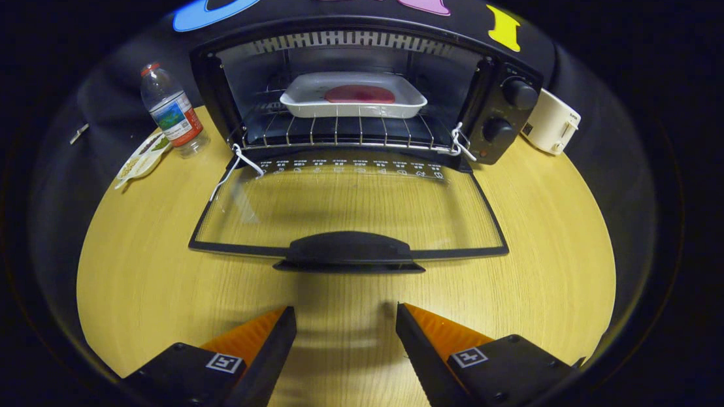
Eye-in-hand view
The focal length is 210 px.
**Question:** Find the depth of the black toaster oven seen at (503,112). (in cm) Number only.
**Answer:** 17.1

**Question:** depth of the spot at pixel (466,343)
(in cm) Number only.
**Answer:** 7.4

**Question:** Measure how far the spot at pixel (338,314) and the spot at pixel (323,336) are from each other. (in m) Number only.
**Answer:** 0.024

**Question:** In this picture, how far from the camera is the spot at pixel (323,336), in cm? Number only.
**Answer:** 12.0

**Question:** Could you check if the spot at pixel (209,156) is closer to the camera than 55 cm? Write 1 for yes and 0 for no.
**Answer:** 1

